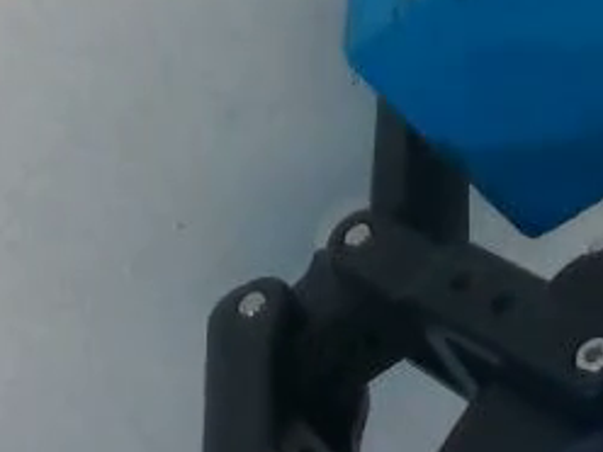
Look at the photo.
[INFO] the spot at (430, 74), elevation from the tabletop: 0.05m
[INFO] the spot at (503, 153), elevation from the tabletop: 0.05m
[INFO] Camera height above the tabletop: 0.24m
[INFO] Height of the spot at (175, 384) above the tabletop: 0.00m
